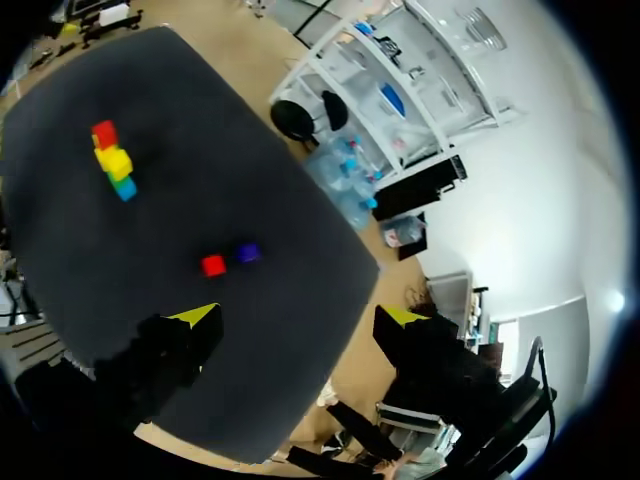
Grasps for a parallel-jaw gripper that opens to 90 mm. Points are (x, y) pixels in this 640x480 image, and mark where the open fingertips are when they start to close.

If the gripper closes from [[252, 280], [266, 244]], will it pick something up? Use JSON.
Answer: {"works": false, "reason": "misses"}

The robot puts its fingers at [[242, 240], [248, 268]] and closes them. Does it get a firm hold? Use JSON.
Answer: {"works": true}

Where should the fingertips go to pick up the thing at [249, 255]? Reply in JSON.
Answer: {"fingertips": [[236, 273], [252, 235]]}

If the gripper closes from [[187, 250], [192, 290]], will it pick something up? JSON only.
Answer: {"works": false, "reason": "misses"}

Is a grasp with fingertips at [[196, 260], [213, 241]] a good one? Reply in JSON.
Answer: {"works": false, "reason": "slips"}

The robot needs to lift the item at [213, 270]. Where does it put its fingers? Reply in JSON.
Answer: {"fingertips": [[197, 270], [225, 263]]}

